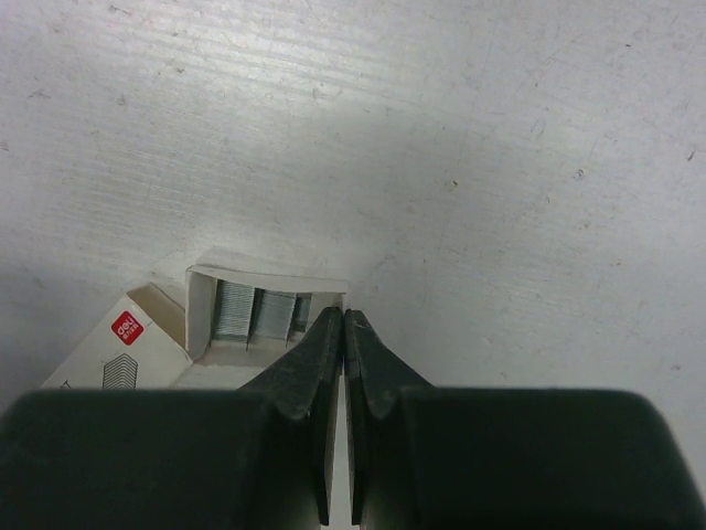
quick q: the surface at (25, 335) farther from cam than the surface at (285, 38)? True or false? true
For this image, determine the depth of the surface at (388, 109). Roughly is fine. I'd say 135 millimetres.
How far are the surface at (388, 109) and the surface at (474, 24) from each other? Roughly is fine. It's about 35 millimetres.
If I'm looking through this camera, how far away is the surface at (132, 44)? Roughly is fine. 126 millimetres or so.
